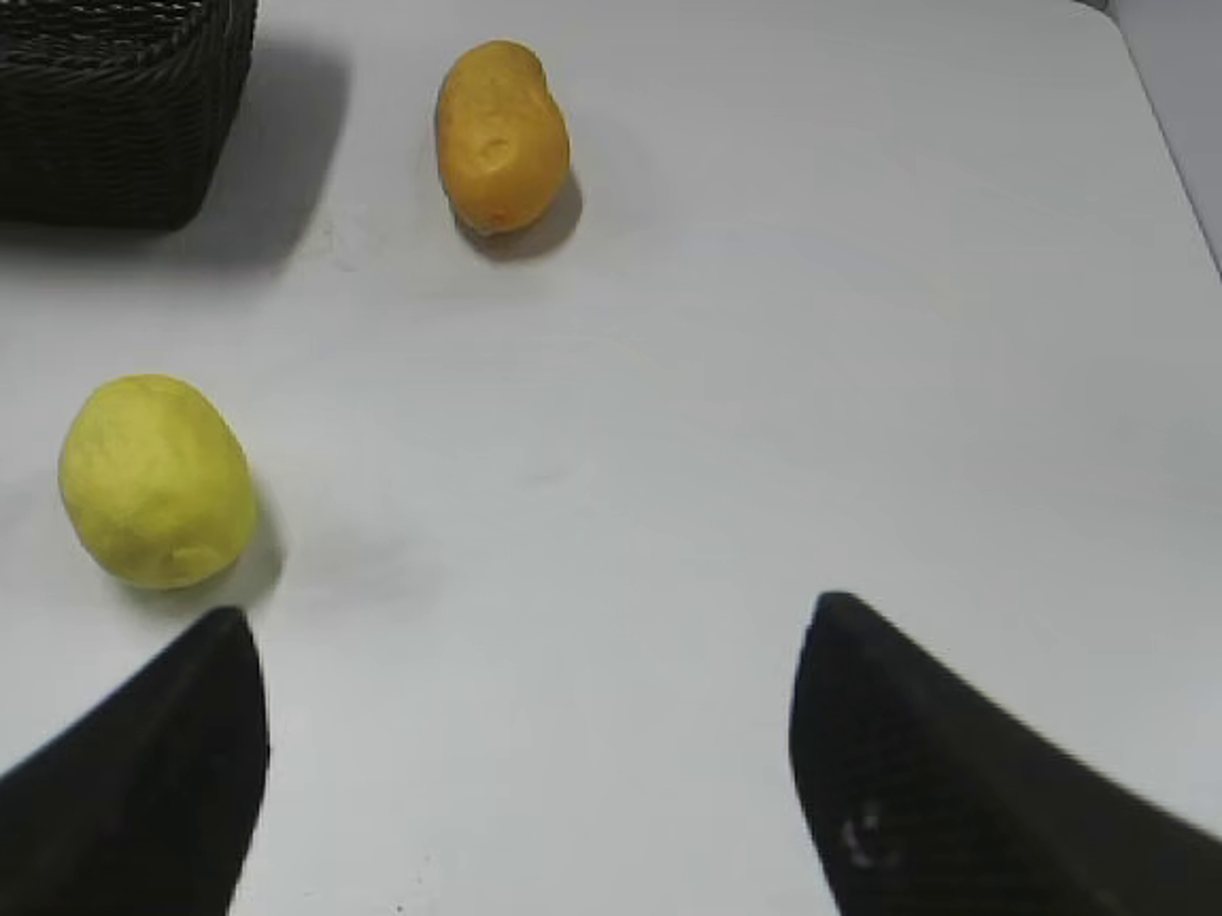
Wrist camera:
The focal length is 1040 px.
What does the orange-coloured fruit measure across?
58 millimeters.
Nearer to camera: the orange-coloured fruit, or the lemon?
The lemon.
